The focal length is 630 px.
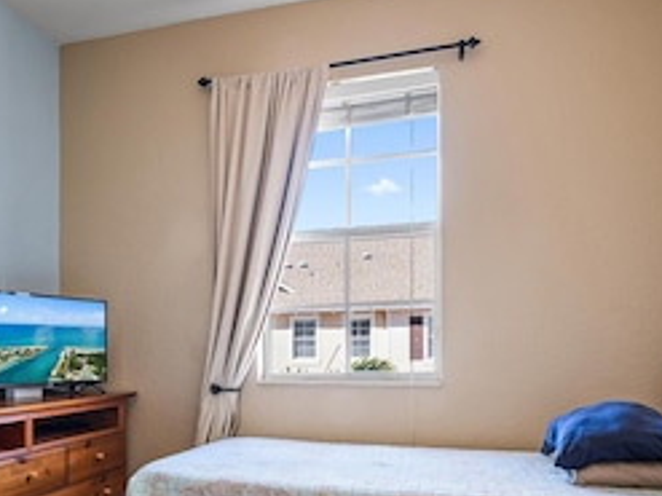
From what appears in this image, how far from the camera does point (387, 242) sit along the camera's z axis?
11.0 ft

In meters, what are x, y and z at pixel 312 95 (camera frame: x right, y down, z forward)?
(-0.13, -0.73, 3.38)

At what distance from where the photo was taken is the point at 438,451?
2710mm

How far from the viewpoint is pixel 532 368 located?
2.98 meters

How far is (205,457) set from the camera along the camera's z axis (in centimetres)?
231

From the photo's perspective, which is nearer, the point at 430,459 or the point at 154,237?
the point at 430,459

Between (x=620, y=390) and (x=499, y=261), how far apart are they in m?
0.79

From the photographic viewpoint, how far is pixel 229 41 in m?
3.58

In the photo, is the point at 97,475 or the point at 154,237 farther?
the point at 154,237

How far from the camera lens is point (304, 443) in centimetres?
282

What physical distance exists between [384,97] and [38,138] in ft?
6.22

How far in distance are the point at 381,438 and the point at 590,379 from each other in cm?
99

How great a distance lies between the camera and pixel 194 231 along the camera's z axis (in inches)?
135

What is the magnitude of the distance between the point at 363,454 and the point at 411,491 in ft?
2.43

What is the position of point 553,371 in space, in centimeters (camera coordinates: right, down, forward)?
(100, 60, 296)

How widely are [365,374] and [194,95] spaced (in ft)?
5.83

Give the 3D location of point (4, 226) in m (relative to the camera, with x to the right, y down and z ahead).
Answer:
(-1.70, -0.09, 3.13)

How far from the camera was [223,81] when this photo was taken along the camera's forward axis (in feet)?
11.5

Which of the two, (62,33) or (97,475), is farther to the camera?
(62,33)

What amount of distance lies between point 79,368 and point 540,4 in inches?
110

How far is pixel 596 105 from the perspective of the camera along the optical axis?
3.15 metres
